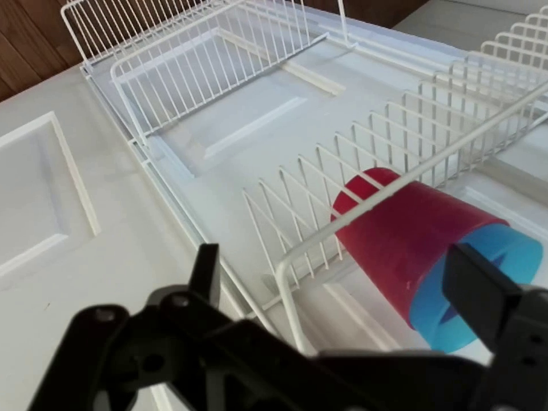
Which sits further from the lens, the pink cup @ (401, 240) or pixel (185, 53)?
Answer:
pixel (185, 53)
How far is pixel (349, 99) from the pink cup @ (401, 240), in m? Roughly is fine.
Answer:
0.29
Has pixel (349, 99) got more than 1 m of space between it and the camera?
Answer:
no
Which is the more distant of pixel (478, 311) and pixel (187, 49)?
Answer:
pixel (187, 49)
